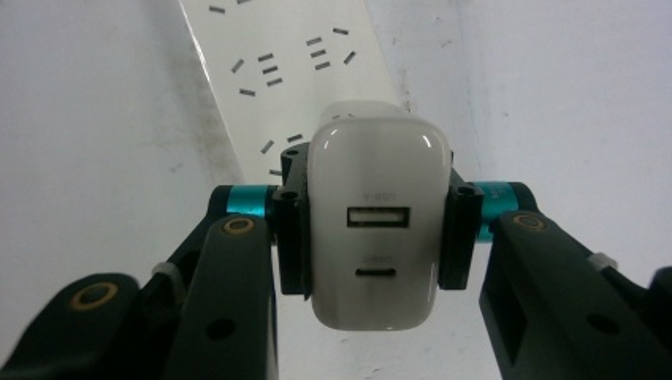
the white USB charger at (378, 230) width estimate (cm) ... 3.3
the white USB charger at (378, 230) distance from viewpoint (cm) ... 8.9
